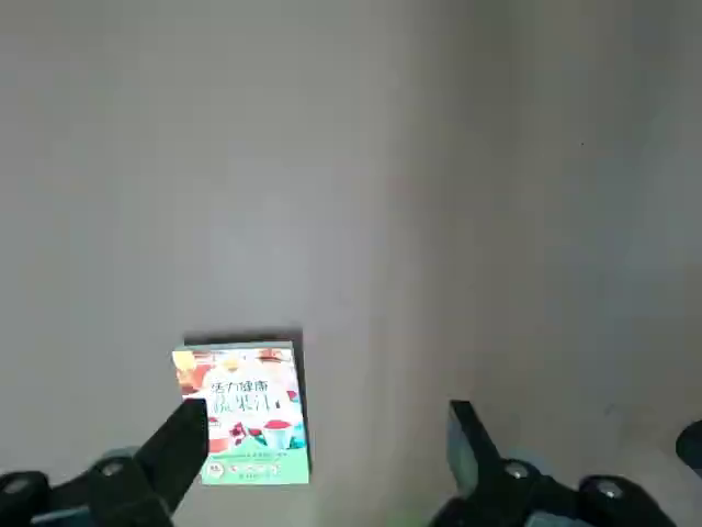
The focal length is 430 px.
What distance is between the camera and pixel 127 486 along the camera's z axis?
0.301 feet

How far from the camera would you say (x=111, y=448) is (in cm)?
67.3

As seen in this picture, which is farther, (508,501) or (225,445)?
(225,445)

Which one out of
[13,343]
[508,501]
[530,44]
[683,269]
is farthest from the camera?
[13,343]

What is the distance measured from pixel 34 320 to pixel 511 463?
0.73 meters

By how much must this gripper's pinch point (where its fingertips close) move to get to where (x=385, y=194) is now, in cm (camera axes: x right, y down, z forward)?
(5.2, -15.2, 42.1)

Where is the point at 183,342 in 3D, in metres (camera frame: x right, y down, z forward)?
(-0.252, 0.108, 0.632)

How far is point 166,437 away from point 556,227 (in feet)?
1.91

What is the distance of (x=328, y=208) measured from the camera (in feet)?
1.91

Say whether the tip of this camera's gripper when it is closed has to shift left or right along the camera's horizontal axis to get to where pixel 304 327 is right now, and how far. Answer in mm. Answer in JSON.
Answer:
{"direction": "left", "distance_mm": 63}

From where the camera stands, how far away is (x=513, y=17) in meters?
0.53

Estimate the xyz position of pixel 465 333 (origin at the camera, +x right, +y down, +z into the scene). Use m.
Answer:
(0.164, 0.093, 0.620)

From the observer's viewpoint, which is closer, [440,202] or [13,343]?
[440,202]

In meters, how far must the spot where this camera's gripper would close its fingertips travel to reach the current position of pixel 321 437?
0.55

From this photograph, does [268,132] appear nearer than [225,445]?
Yes

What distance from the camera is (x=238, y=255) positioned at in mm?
599

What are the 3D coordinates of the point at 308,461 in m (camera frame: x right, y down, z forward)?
(-0.070, 0.306, 0.675)

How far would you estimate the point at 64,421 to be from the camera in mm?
662

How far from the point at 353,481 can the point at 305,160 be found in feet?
1.65

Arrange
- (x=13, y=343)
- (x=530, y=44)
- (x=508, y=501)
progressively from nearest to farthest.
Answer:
(x=508, y=501) → (x=530, y=44) → (x=13, y=343)

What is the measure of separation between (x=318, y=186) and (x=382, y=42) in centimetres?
19.8

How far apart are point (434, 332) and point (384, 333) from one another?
2.89 inches

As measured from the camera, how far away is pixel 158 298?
615 millimetres

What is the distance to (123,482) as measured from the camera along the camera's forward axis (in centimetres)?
9.3

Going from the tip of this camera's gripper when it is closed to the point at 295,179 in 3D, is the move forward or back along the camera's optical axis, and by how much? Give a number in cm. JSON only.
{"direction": "forward", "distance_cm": 41.8}

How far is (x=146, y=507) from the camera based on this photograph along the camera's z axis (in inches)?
3.12

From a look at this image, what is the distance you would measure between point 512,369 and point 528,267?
0.511 feet
